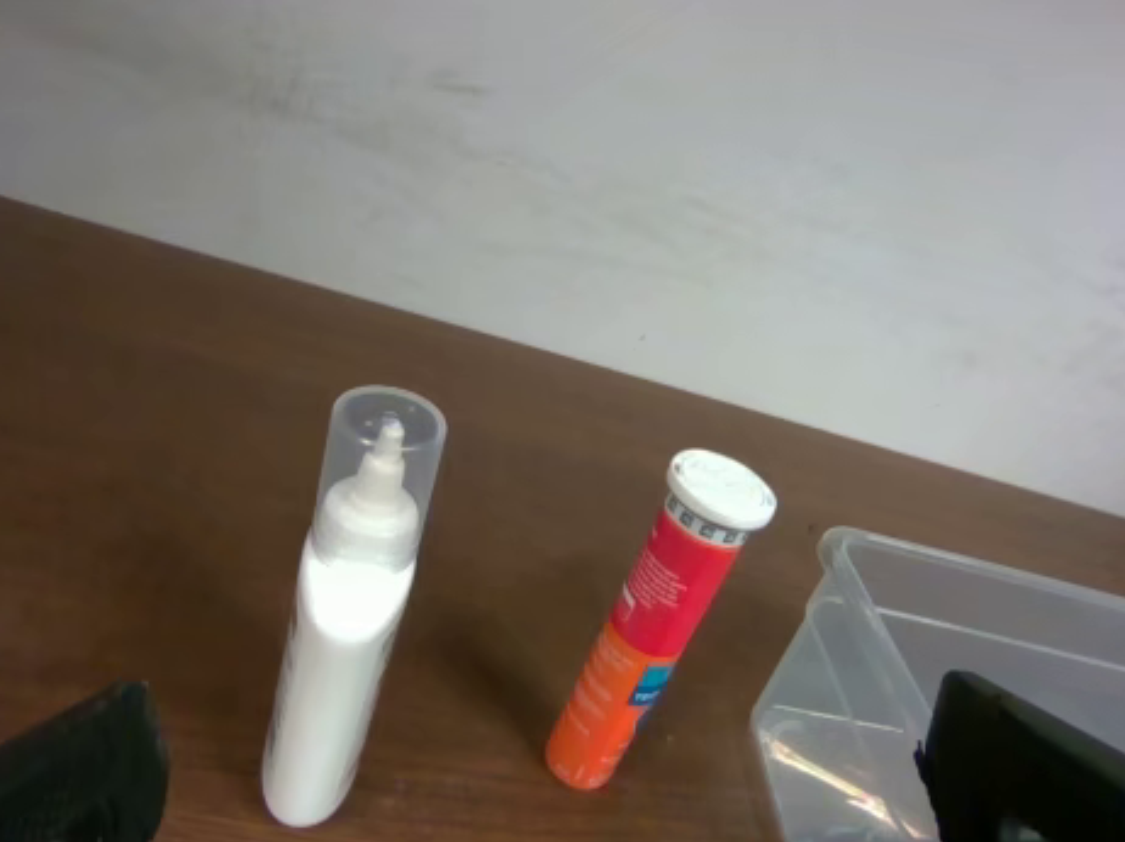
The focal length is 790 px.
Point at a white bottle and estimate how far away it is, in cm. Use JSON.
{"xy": [390, 427], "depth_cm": 20.1}
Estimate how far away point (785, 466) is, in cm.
59.4
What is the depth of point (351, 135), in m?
0.547
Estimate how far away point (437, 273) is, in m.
0.599
